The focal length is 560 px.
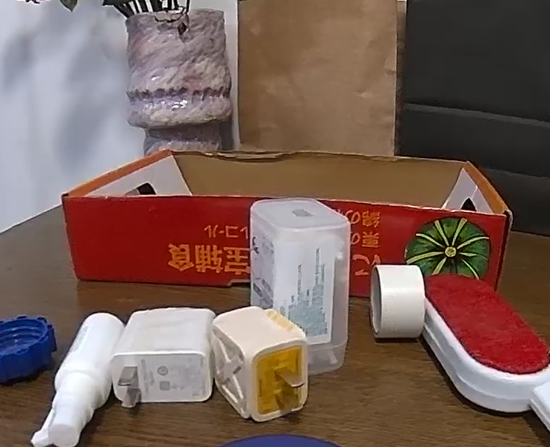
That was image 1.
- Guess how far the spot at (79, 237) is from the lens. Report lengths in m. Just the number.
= 0.418
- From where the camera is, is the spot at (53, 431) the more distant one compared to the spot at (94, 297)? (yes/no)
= No
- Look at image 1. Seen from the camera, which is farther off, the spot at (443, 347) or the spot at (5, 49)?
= spot at (5, 49)
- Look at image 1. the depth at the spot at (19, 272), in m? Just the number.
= 0.461
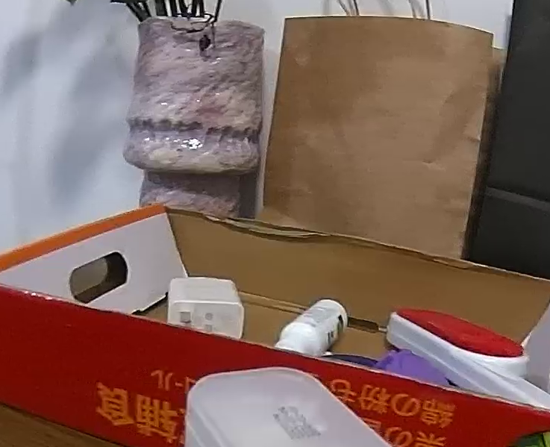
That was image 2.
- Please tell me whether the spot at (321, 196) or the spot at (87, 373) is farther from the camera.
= spot at (321, 196)
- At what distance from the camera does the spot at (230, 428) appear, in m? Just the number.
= 0.112
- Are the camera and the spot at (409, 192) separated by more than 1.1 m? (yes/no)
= No
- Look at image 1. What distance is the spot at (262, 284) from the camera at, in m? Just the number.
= 0.297
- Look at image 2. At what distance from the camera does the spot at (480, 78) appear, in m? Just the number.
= 0.458
